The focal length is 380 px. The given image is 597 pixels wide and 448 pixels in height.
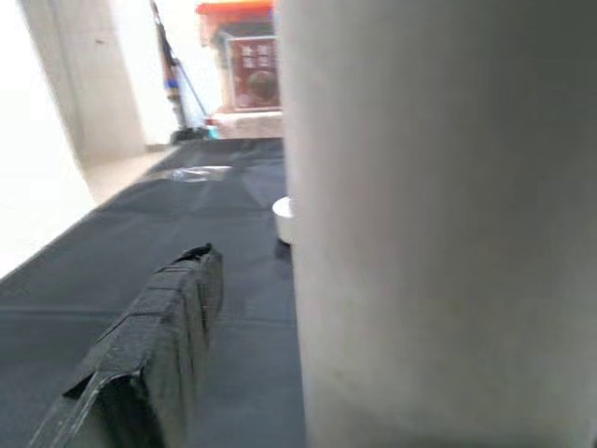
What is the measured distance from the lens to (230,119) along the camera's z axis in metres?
1.091

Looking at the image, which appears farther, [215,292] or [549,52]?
[215,292]

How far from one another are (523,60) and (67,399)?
0.256 feet

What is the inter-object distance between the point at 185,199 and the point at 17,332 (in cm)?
27.6

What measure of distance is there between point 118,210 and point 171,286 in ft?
1.674

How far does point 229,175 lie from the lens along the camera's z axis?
632 mm

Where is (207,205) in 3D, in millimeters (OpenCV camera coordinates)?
(-126, -18, 523)

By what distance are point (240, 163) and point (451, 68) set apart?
66.4 centimetres

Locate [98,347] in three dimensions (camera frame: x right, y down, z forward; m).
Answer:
(-0.035, 0.023, 0.066)

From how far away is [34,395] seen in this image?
25.7 cm

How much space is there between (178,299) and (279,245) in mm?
341

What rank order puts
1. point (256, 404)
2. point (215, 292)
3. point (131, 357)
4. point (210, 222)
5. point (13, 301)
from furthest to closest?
point (210, 222)
point (13, 301)
point (256, 404)
point (215, 292)
point (131, 357)

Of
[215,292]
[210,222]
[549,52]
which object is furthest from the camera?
[210,222]

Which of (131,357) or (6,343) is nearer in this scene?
(131,357)

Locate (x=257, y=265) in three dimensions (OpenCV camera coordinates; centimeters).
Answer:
(-4.2, 4.8, 38.3)

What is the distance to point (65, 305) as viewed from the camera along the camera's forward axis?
345 mm

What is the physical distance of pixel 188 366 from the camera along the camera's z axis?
70mm

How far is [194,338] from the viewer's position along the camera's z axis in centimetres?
7.5

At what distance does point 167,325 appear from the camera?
0.069 metres

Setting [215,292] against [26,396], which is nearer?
[215,292]

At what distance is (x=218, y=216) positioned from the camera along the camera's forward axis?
492mm

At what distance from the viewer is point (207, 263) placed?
9.4 centimetres

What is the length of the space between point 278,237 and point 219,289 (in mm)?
330
